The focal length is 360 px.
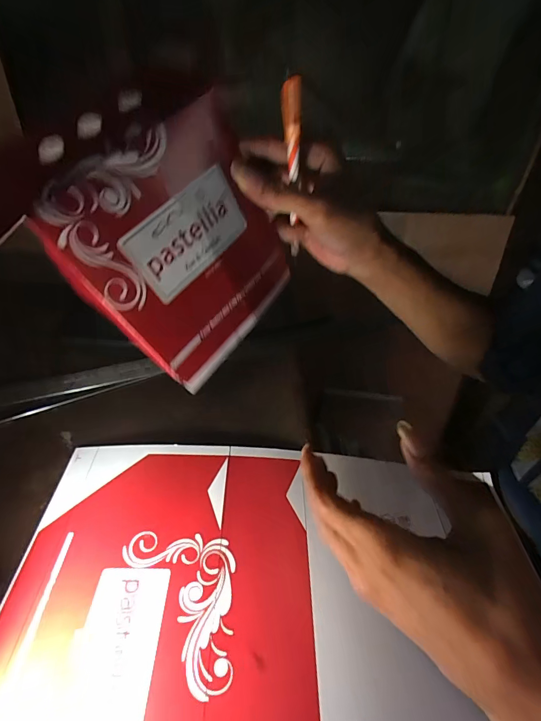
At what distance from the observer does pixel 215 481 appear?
0.309 metres

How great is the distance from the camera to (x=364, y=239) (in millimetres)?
276

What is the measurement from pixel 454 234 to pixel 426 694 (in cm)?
84.9

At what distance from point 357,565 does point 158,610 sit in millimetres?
140

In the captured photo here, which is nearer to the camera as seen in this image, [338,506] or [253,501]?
[338,506]

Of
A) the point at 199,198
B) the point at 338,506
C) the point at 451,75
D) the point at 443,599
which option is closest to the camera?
the point at 443,599

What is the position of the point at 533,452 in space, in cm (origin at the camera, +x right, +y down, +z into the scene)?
(21.0, 7.3, 29.0)

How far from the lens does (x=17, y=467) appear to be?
32.8 centimetres

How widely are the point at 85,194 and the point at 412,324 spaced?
0.300m

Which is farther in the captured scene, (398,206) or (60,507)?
(398,206)

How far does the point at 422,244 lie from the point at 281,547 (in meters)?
0.771

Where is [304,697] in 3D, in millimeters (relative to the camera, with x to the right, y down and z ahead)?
(20, 197, 214)

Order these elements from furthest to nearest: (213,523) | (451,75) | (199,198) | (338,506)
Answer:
(451,75), (213,523), (199,198), (338,506)

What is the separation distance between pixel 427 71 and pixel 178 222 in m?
0.575

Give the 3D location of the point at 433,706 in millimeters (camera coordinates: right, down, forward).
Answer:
(96, 205, 216)

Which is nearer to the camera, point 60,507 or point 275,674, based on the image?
point 275,674

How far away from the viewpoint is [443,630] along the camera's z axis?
16.7 centimetres

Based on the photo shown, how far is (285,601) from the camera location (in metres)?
0.248

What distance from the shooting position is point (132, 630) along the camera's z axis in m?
0.230

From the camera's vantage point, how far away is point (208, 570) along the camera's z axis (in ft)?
0.846

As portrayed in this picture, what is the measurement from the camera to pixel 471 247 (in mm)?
839

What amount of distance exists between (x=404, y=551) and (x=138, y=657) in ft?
0.571

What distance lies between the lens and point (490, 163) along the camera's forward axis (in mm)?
751
